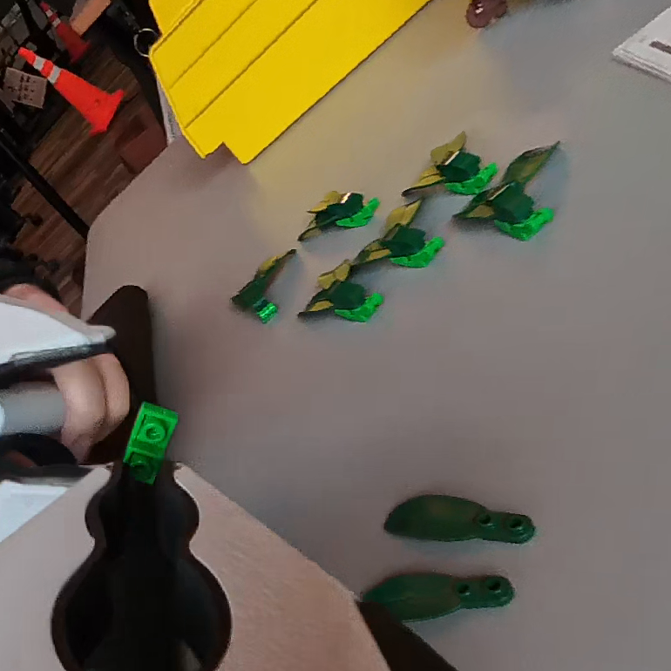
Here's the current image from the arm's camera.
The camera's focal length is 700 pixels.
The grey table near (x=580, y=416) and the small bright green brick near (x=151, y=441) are 13 centimetres apart.
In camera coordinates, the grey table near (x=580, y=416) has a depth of 23 centimetres.
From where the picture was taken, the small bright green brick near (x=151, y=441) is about 15 centimetres away.
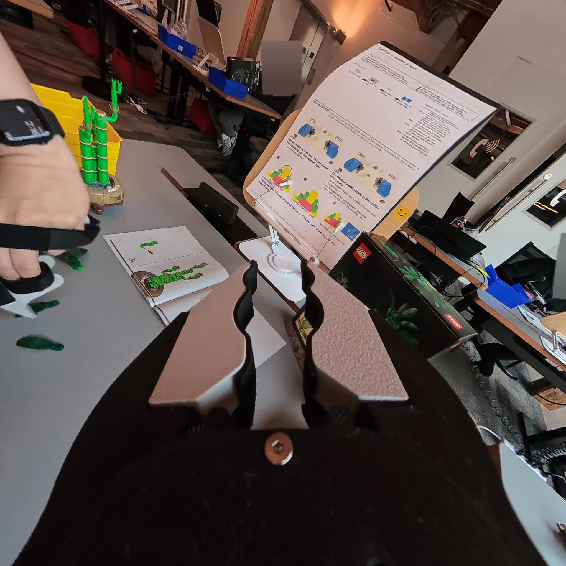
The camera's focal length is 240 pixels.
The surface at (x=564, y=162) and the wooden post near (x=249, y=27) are 401 centimetres apart.
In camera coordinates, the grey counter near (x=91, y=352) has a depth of 33 centimetres.
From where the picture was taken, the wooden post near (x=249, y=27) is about 279 centimetres away.
